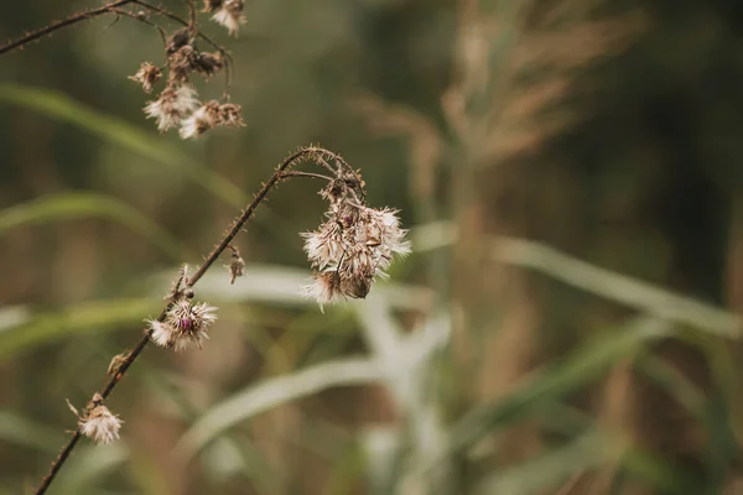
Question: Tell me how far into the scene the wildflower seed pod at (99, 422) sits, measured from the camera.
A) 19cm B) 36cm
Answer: B

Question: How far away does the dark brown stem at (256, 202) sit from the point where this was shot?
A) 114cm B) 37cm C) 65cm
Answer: B

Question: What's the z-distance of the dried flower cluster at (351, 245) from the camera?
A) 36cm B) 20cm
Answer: A

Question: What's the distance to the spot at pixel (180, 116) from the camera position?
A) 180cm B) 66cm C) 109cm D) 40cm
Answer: D

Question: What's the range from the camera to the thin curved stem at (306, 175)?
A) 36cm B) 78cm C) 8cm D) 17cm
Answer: A

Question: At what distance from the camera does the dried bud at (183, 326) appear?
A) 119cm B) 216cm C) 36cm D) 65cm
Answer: C

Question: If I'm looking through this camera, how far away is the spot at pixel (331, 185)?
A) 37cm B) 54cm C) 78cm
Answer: A

